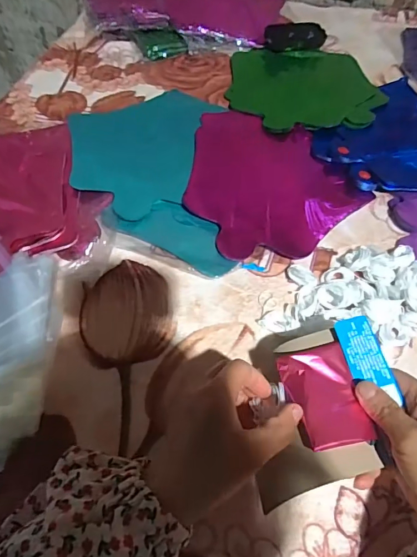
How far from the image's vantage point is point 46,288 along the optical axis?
40.6cm

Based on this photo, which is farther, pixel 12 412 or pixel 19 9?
pixel 19 9

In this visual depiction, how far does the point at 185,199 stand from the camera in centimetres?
48.7

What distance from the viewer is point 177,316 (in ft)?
1.388

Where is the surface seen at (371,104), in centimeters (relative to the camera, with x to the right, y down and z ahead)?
(24.9, -26.4, 61.4)

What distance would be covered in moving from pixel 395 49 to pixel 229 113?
379mm

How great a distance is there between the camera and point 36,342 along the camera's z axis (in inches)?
14.59

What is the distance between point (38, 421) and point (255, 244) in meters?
0.280

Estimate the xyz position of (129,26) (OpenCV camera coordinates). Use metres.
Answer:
(-0.135, -0.432, 0.699)

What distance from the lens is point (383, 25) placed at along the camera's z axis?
2.570 feet

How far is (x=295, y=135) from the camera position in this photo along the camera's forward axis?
58.0 centimetres

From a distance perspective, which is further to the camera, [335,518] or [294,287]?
[294,287]

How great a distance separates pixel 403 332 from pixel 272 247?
0.533 feet

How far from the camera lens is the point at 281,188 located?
516 mm

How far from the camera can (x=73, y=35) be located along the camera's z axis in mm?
752

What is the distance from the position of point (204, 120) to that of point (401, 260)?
0.332 meters

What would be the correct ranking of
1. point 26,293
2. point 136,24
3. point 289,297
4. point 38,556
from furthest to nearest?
point 136,24 > point 289,297 > point 26,293 > point 38,556

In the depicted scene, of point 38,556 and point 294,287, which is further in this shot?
point 294,287

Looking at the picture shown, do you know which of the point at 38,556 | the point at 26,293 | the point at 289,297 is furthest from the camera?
the point at 289,297

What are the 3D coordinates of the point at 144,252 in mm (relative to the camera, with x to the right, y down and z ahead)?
(-74, -31, 470)

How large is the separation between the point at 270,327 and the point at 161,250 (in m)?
0.155

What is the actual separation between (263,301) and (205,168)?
193 mm

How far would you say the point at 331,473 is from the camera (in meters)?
0.294
